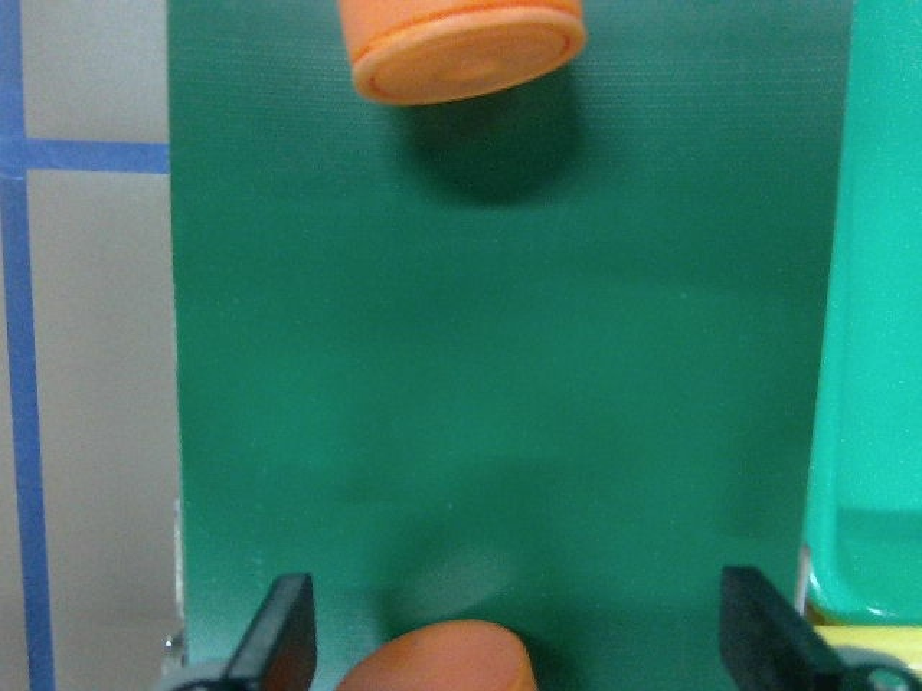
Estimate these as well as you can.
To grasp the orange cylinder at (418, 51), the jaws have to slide left.
